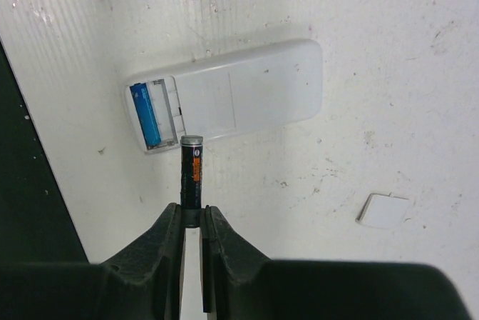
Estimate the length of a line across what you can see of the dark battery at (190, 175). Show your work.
Real size ≈ 3.3 cm
Edges: (190, 209), (191, 135)
Size in pixels = √((191 − 190)² + (209 − 135)²) = 74 px
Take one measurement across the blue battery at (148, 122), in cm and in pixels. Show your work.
Real size ≈ 4.3 cm
Edges: (137, 83), (155, 146)
Size in pixels = √((155 − 137)² + (146 − 83)²) = 66 px
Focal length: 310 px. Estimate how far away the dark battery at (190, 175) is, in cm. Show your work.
Depth = focal length × real size / size in pixels = 310 × 3.3 / 74 = 13.8 cm
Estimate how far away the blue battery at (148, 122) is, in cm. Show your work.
Depth = focal length × real size / size in pixels = 310 × 4.3 / 66 = 20.2 cm
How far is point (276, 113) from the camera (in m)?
0.21
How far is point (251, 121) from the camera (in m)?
0.21
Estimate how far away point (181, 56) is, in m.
0.20
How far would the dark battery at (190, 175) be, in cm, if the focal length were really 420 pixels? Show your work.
Depth = focal length × real size / size in pixels = 420 × 3.3 / 74 = 18.7 cm
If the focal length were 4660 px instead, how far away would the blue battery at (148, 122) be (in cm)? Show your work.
Depth = focal length × real size / size in pixels = 4660 × 4.3 / 66 = 303.6 cm
